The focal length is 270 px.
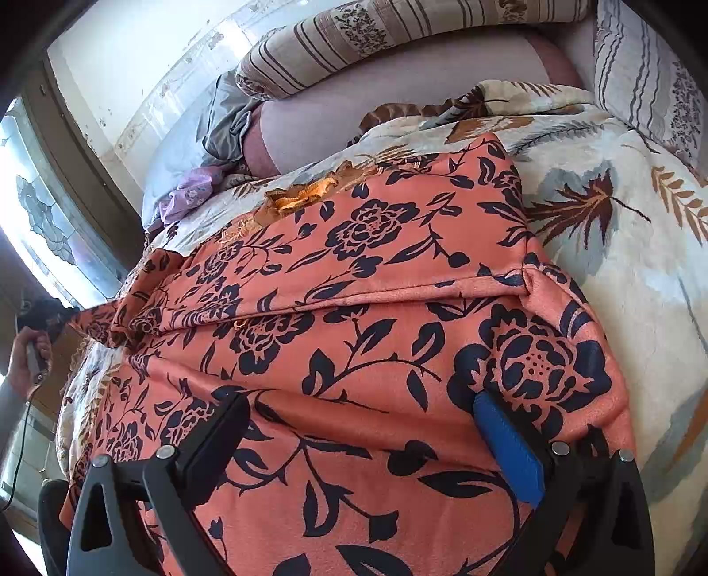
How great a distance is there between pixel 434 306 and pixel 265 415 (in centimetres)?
9.8

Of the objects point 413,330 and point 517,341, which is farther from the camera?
point 413,330

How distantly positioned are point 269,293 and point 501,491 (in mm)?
189

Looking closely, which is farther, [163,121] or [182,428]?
[163,121]

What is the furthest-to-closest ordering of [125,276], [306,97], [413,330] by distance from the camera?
[125,276], [306,97], [413,330]

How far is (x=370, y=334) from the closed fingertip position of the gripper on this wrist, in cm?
2.9

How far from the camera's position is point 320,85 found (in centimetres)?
40.6

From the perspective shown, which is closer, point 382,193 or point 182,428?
point 182,428

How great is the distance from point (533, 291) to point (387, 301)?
0.254ft

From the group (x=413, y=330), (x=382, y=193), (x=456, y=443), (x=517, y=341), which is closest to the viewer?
(x=456, y=443)

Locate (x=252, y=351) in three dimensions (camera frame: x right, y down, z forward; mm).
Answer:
(-72, 26, 172)

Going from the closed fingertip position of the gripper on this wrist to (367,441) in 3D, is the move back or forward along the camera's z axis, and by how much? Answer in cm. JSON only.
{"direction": "back", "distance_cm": 3.5}

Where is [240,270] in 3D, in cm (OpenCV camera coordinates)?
(-11.9, -4.2, 25.1)

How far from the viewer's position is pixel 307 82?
393 millimetres

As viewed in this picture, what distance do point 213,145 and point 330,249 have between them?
0.589 meters

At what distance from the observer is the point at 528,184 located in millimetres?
179

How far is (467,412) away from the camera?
0.098 m

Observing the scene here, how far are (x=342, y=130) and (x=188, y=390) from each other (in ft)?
1.680

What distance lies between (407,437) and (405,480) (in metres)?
0.018

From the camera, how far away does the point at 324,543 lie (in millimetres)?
76

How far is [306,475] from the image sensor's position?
0.329ft

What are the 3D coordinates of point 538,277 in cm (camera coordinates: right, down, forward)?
(8.0, -1.6, 10.2)

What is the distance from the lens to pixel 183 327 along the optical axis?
237 mm

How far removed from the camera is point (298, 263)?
0.210 meters

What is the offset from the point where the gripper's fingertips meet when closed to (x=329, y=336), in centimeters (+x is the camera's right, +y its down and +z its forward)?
(-1.8, -2.2, 2.4)

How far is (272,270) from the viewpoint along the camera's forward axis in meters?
0.220

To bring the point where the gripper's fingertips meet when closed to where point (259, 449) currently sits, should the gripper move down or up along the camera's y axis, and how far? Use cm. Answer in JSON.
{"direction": "down", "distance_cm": 3.1}
